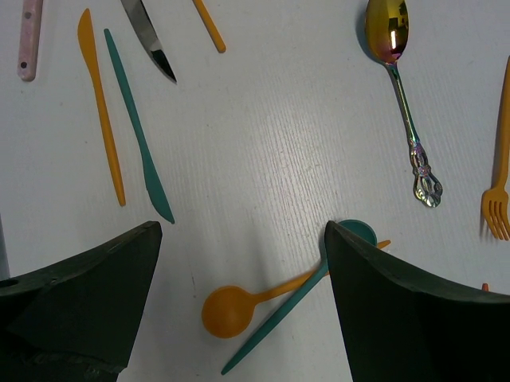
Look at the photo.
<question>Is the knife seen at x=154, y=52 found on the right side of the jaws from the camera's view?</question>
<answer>No.</answer>
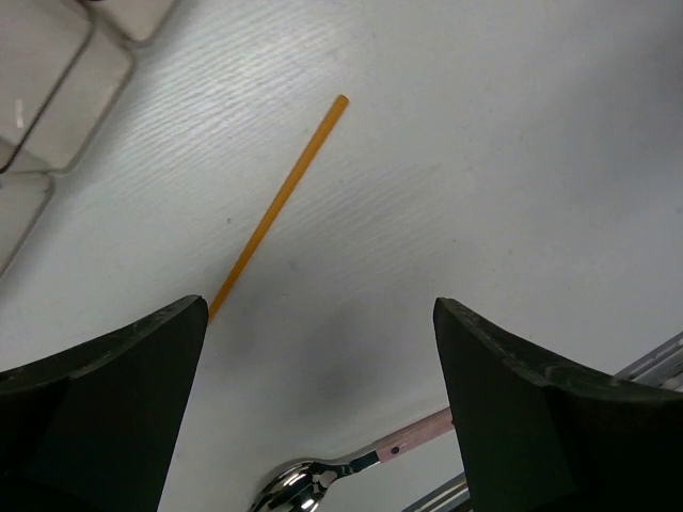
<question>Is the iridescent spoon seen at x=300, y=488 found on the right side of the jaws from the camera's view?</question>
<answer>No.</answer>
